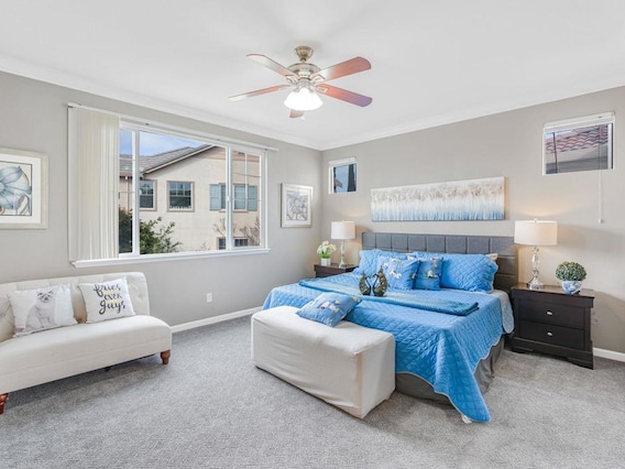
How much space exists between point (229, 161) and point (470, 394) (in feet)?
12.9

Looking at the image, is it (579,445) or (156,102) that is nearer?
(579,445)

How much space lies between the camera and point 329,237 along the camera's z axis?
19.6 feet

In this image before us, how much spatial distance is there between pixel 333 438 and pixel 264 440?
0.43m

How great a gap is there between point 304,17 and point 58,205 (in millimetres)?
2847

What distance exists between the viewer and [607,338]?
340cm

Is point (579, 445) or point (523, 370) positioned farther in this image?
point (523, 370)

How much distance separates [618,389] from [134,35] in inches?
186

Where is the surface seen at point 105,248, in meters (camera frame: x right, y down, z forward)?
(-2.19, 0.15, 3.50)

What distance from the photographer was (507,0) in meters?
2.16

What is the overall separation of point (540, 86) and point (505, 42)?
3.99ft

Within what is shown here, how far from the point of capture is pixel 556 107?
3696 mm

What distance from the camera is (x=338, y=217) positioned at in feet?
19.0

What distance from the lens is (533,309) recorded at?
3.46 m

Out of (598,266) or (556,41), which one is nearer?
(556,41)

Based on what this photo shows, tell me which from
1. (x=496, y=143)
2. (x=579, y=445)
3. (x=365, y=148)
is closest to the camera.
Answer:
(x=579, y=445)

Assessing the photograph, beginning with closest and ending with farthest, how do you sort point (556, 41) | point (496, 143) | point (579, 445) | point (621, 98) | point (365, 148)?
point (579, 445)
point (556, 41)
point (621, 98)
point (496, 143)
point (365, 148)

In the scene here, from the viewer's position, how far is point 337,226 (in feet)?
17.2

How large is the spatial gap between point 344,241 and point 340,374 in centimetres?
338

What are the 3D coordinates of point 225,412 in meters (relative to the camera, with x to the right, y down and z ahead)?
(-0.63, 1.27, 2.39)

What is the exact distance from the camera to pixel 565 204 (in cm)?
365

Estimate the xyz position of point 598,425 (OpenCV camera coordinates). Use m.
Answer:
(1.89, 1.26, 2.26)

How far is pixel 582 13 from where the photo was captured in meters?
2.32
